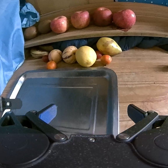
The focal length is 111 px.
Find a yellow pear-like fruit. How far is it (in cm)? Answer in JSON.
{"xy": [109, 46], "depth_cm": 28.2}
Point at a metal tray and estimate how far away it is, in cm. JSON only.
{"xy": [67, 95], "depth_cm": 25.6}
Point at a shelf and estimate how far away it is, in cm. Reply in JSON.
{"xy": [156, 32], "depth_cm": 26.0}
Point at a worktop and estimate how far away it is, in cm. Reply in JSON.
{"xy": [156, 83], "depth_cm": 23.0}
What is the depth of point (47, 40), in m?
0.328
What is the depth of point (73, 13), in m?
0.300
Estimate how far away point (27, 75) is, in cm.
31.4
